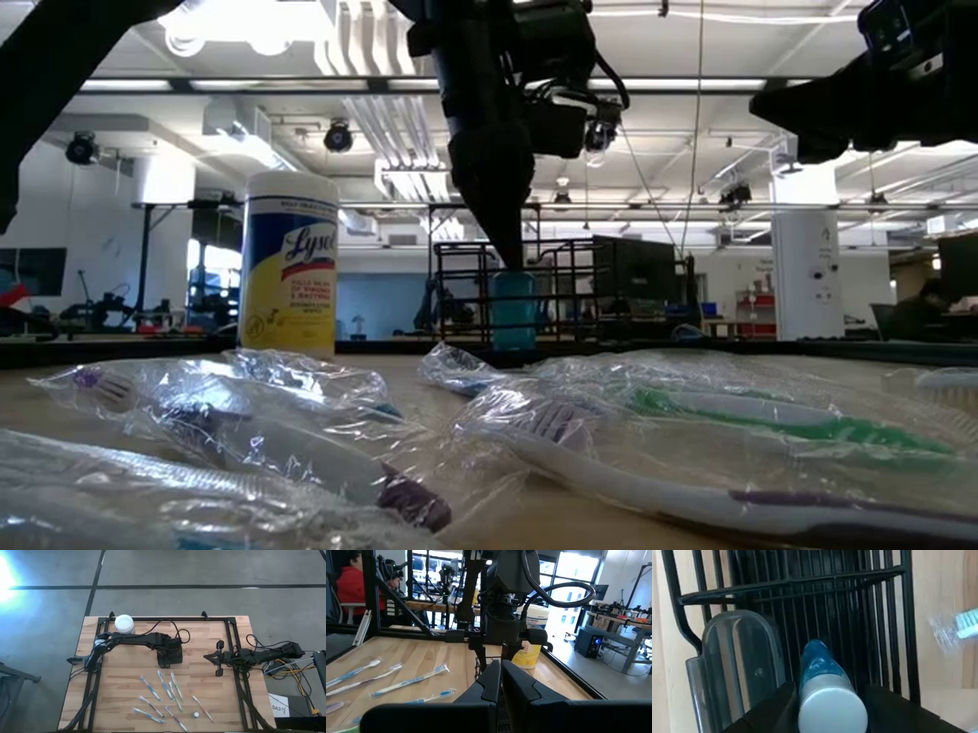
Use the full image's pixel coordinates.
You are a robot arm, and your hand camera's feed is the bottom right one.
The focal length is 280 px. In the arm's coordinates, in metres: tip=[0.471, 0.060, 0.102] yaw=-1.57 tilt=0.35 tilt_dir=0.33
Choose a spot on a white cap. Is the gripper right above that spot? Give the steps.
White cap: pixel (825, 691)
Spot straight below the gripper: (832, 694)
Gap right in the image ≈ -0.001 m
Gap up in the image ≈ 0.005 m
Image right, in the arm's axes = (cos(yaw), sin(yaw)) = (cos(-1.57), sin(-1.57)) = (0.001, -1.000)
Image up, in the arm's axes = (-sin(yaw), cos(yaw)) = (1.000, 0.001)
Move = gap right * image right + gap up * image up = -0.001 * (0.001, -1.000) + 0.005 * (1.000, 0.001) = (0.005, 0.001) m
Target = tip + move = (0.471, 0.060) + (0.005, 0.001) = (0.476, 0.061) m
Distance to move = sqrt(0.005^2 + 0.001^2) = 0.005 m
Lined up (within 0.02 m)? 0.005 < 0.02, so yes
